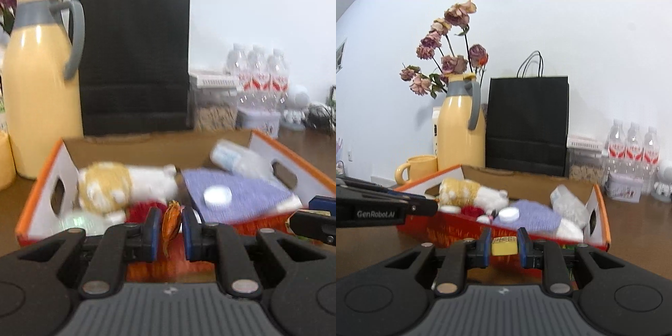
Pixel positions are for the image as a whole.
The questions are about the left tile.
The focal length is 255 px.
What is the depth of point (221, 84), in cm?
50.6
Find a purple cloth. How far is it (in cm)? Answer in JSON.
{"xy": [241, 195], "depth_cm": 26.9}
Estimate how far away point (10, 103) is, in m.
0.34
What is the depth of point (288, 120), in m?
0.71
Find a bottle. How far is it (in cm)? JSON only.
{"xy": [237, 157], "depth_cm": 35.5}
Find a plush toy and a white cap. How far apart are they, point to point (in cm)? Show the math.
Plush toy: pixel (119, 185), depth ≈ 26.1 cm
White cap: pixel (216, 196), depth ≈ 26.7 cm
Offset across the image ≈ 10.5 cm
Depth offset = 26.7 - 26.1 = 0.6 cm
Distance = √(offset across the image² + depth offset²) = √(10.5² + 0.6²) = 10.5 cm
